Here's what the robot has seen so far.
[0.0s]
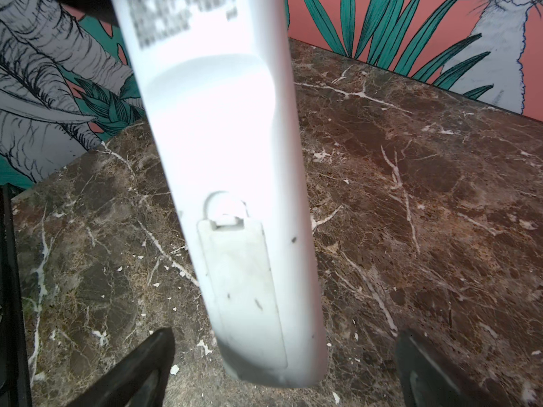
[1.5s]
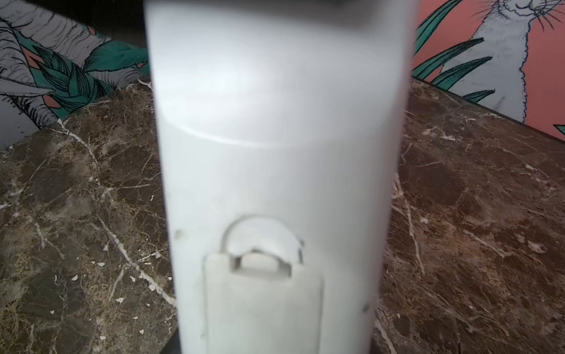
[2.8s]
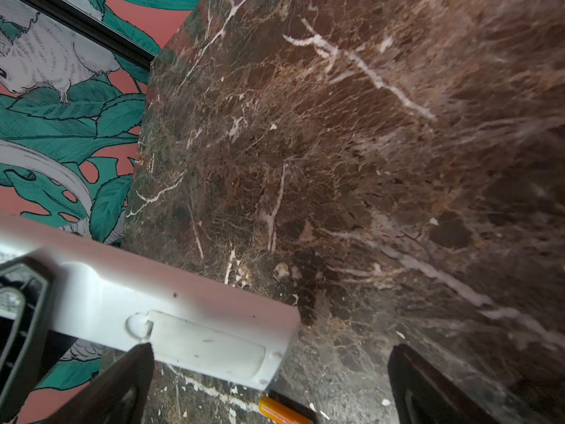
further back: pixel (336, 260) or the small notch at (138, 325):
pixel (336, 260)
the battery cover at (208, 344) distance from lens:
0.11 metres
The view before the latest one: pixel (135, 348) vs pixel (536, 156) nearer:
pixel (135, 348)
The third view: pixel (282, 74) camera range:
0.23 metres
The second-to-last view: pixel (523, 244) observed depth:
0.30 metres
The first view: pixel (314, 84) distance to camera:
0.48 metres
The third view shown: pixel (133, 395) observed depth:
0.08 metres
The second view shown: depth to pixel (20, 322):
0.27 metres
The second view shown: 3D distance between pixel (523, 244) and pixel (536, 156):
0.14 metres
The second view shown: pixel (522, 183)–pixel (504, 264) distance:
0.12 metres
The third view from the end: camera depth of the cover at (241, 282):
0.07 metres
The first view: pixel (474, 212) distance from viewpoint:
0.27 metres
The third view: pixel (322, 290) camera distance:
0.16 metres
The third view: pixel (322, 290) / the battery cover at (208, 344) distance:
0.08 metres
